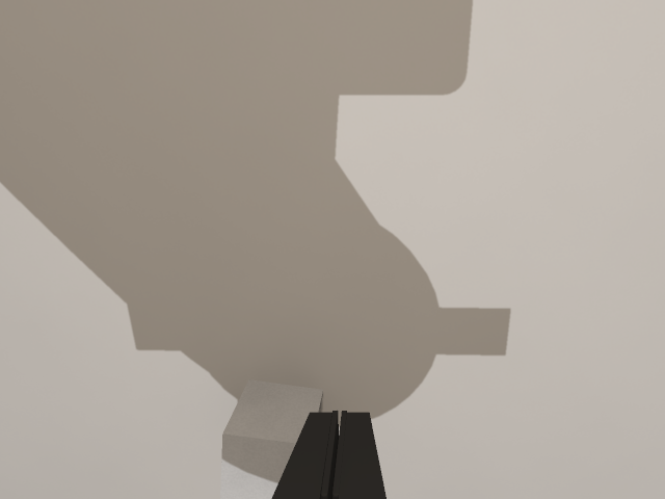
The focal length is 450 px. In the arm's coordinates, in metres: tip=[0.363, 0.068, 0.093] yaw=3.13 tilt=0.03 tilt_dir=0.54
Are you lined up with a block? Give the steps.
Block: pixel (263, 437)
Spot straight below the gripper: (351, 348)
Offset right in the image ≈ -0.026 m
Offset up in the image ≈ -0.015 m
Image right, in the arm's axes = (cos(yaw), sin(yaw)) = (cos(3.13), sin(3.13)) = (-1.000, 0.012)
Image up, in the arm's axes = (-sin(yaw), cos(yaw)) = (-0.012, -1.000)
Move = offset right × image right + offset up × image up = -0.026 × (-1.000, 0.012) + (-0.015) × (-0.012, -1.000) = (0.026, 0.015) m
Goal = tip + move = (0.363, 0.068) + (0.026, 0.015) = (0.389, 0.083) m
Distance to move = √(0.026² + 0.015²) = 0.030 m
Lined up (within 0.02 m)? 0.030 ≥ 0.02, so no
